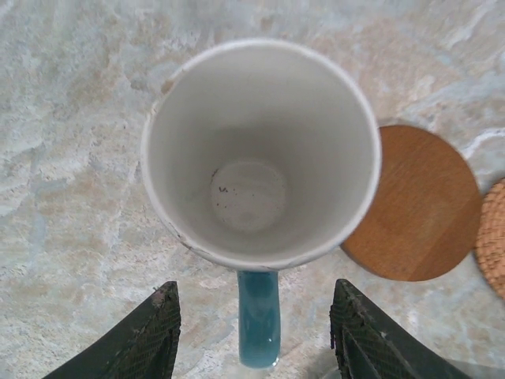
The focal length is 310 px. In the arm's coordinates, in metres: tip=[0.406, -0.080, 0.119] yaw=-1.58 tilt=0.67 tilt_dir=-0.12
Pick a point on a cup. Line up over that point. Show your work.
Cup: at (260, 154)
Going straight down, the gripper lands at: (251, 290)
Gap right in the picture ≈ 0.012 m
Gap up in the picture ≈ 0.073 m
Picture right, in the arm's axes = (cos(yaw), sin(yaw)) = (cos(-1.58), sin(-1.58)) = (-0.009, -1.000)
Picture up, in the arm's axes = (-sin(yaw), cos(yaw)) = (1.000, -0.009)
Move = gap right × picture right + gap up × picture up = 0.012 × (-0.009, -1.000) + 0.073 × (1.000, -0.009) = (0.073, -0.013) m
Goal = tip + move = (0.406, -0.080) + (0.073, -0.013) = (0.479, -0.093) m
Distance to move = √(0.073² + (-0.013)²) = 0.074 m
Lined up before the move (within 0.02 m)? 0.074 ≥ 0.02, so no
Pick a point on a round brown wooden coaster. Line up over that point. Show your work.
Round brown wooden coaster: at (418, 229)
Going straight down, the gripper lands at: (251, 290)
Gap right in the picture ≈ 0.121 m
Gap up in the picture ≈ 0.026 m
Picture right, in the arm's axes = (cos(yaw), sin(yaw)) = (cos(-1.58), sin(-1.58)) = (-0.009, -1.000)
Picture up, in the arm's axes = (-sin(yaw), cos(yaw)) = (1.000, -0.009)
Move = gap right × picture right + gap up × picture up = 0.121 × (-0.009, -1.000) + 0.026 × (1.000, -0.009) = (0.025, -0.121) m
Goal = tip + move = (0.406, -0.080) + (0.025, -0.121) = (0.431, -0.201) m
Distance to move = √(0.025² + (-0.121)²) = 0.124 m
Lined up before the move (within 0.02 m)? 0.124 ≥ 0.02, so no
